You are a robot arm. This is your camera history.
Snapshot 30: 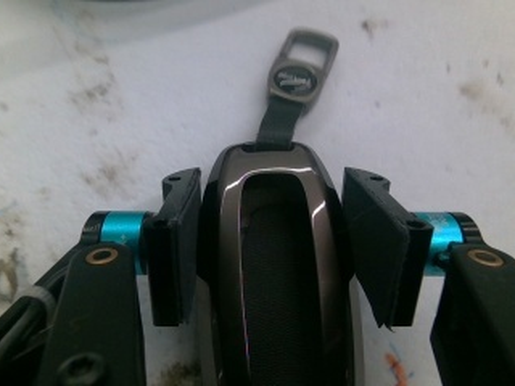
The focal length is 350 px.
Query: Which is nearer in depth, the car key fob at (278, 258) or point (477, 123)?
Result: the car key fob at (278, 258)
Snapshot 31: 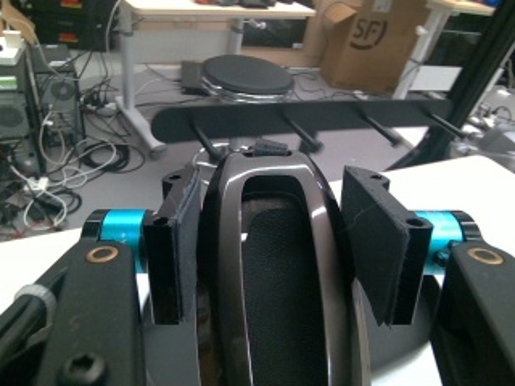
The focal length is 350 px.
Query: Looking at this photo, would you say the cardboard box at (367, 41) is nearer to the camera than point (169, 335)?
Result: no
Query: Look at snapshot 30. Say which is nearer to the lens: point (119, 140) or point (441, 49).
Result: point (119, 140)
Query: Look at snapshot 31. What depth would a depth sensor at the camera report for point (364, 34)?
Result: 244.3 cm
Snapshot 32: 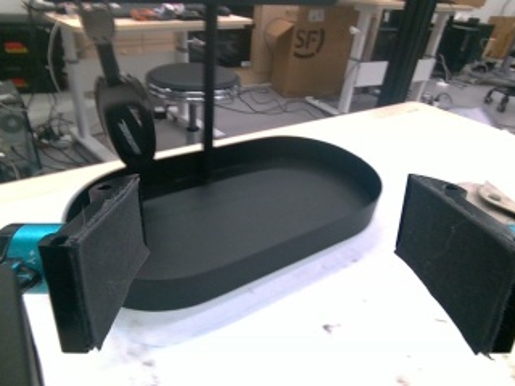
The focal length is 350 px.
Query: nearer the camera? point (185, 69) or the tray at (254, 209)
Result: the tray at (254, 209)
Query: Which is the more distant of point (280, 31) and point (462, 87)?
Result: point (462, 87)
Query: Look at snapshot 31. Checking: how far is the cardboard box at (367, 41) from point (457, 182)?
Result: 217.3 cm
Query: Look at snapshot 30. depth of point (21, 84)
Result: 13.2 cm
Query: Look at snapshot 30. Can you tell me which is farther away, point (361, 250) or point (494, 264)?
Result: point (361, 250)
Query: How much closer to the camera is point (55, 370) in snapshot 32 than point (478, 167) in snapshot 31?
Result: 50.0 cm
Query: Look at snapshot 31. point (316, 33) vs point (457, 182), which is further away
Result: point (316, 33)
